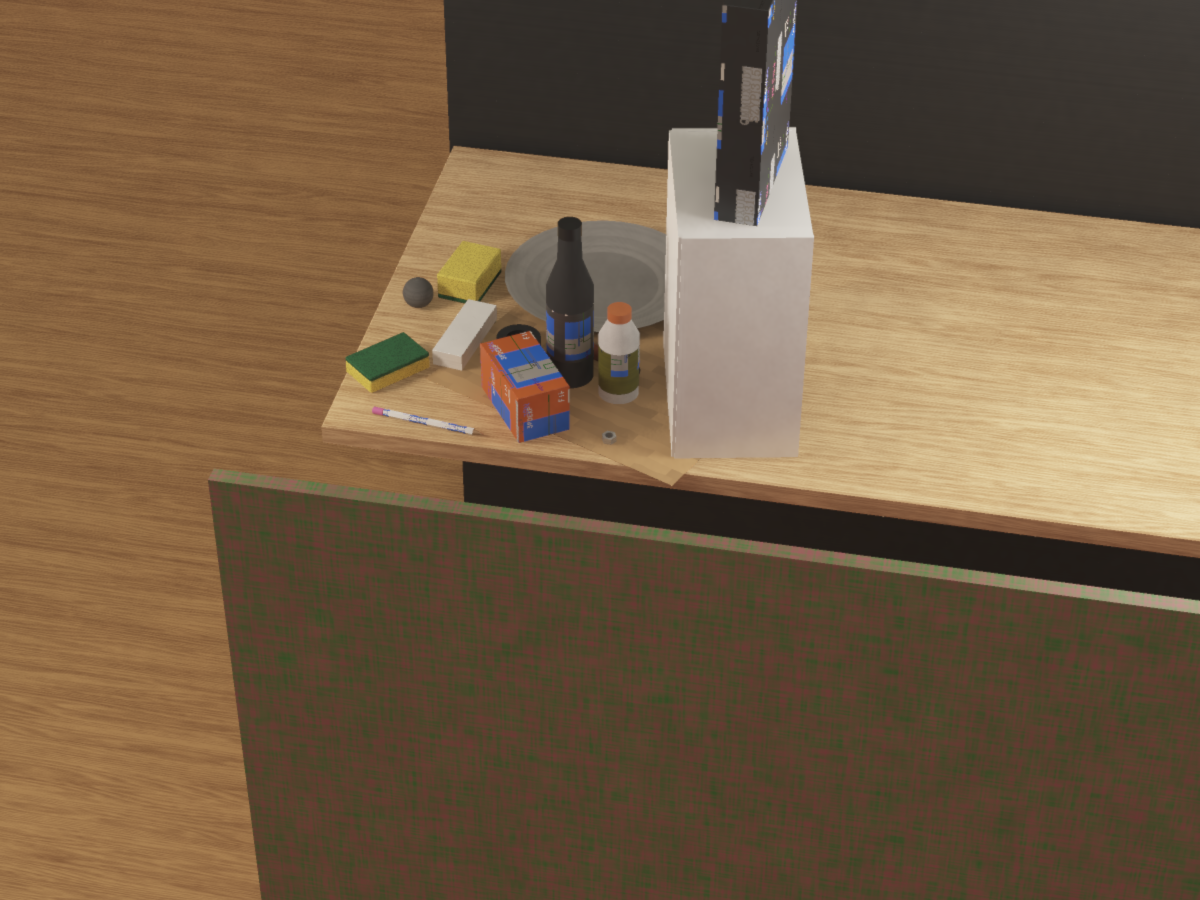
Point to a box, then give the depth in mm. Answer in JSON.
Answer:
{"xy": [525, 386], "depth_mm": 2928}

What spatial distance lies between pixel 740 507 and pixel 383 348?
37.22 inches

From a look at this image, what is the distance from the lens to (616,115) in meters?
3.43

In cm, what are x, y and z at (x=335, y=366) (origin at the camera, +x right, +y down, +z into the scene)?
(-47.7, -15.0, 430.5)

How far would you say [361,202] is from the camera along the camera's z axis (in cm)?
472.6

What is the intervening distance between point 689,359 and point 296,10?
2.76 metres

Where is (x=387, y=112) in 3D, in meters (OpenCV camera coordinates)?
(-0.444, -0.706, 4.995)

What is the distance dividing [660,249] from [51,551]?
4.113ft

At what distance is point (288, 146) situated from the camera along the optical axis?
488.8cm

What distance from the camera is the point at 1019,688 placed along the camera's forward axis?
2545 mm

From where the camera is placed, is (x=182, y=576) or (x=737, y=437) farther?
(x=182, y=576)

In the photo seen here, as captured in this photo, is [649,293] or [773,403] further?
[649,293]

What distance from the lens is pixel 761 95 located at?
2.64 m

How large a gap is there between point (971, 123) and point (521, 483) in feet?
3.29

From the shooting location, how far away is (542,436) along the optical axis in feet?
9.72

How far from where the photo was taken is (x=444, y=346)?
10.073ft

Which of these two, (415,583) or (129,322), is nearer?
(415,583)

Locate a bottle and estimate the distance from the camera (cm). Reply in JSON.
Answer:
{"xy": [570, 308], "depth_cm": 296.2}

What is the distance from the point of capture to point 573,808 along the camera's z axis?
280.3cm
